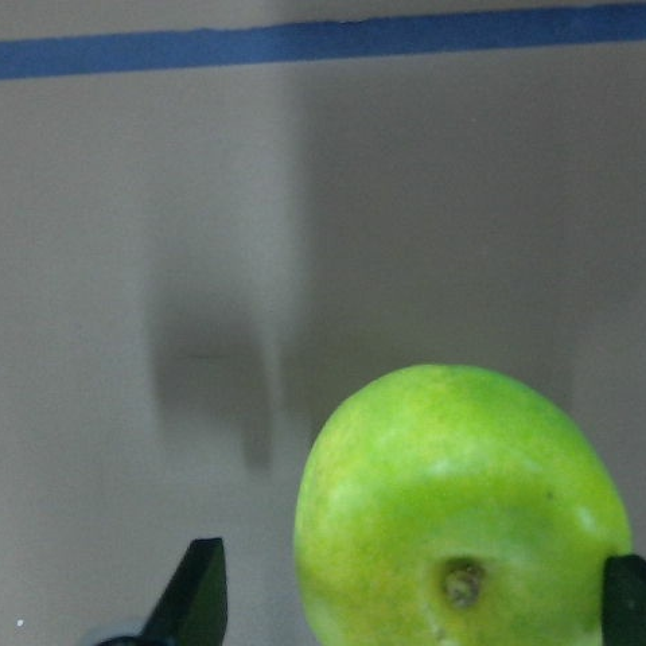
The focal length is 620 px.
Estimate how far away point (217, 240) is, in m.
0.177
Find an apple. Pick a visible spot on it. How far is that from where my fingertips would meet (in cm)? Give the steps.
Where the fingertips would meet: pixel (411, 549), depth ~ 16.0 cm
Apple: pixel (462, 518), depth ~ 12.7 cm
Ahead = object depth - fingertip depth = 12.7 - 16.0 = -3.3 cm
Right of the fingertips ~ 0.8 cm
Down from the fingertips ~ -1.8 cm
Total distance = sqrt(ahead**2 + right**2 + down**2) = sqrt((-3.3)**2 + 0.8**2 + (-1.8)**2) = 3.8 cm
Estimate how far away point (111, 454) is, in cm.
18.8
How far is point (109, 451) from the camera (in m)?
0.188
